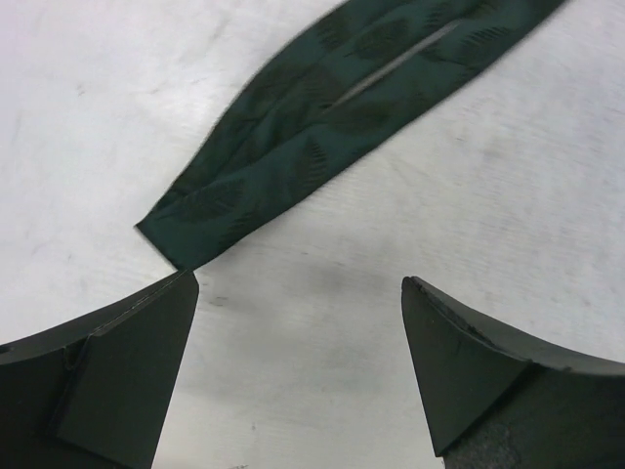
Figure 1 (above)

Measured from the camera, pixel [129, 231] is two hundred fourteen millimetres away.
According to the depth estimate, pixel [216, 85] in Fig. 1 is two hundred eleven millimetres from the camera.
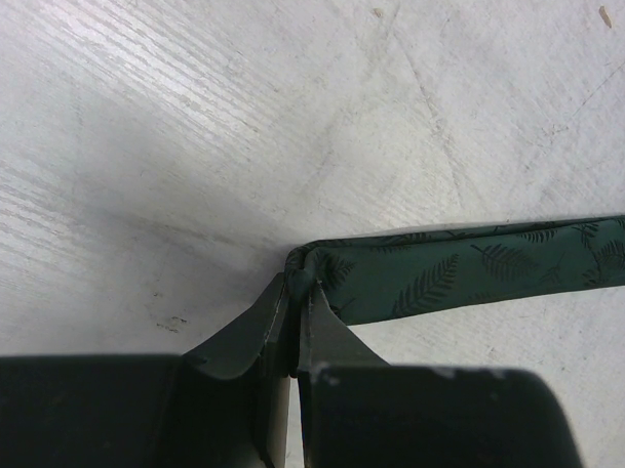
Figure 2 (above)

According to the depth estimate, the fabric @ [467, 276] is one hundred eighty-eight millimetres from the camera.
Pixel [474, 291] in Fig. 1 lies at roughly two hundred thirty-nine millimetres from the camera.
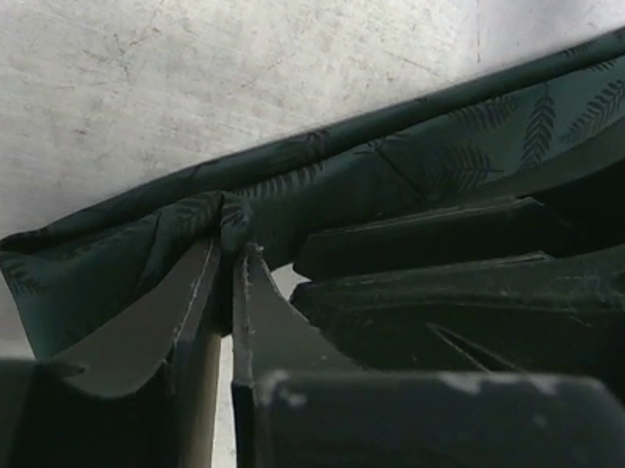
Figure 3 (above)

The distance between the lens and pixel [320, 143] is one hundred eighty-one millimetres.
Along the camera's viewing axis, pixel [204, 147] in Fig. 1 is two hundred five millimetres out.
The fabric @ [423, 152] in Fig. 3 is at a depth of two hundred three millimetres.
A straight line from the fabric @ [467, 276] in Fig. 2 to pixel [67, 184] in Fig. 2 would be one hundred sixty-four millimetres long.
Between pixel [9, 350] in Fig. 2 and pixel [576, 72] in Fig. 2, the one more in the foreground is pixel [9, 350] in Fig. 2.
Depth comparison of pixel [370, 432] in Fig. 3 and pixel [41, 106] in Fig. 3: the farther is pixel [41, 106] in Fig. 3.
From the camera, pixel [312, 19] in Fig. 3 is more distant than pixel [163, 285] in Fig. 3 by fifty-seven millimetres.
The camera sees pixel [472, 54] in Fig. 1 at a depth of two hundred nineteen millimetres.
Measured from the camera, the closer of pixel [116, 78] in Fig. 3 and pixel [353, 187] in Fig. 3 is pixel [116, 78] in Fig. 3.
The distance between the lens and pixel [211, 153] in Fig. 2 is one hundred thirty-two millimetres.
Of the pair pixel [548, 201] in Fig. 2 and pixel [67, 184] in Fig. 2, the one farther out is pixel [548, 201] in Fig. 2.
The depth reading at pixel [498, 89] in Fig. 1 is two hundred twenty-eight millimetres.
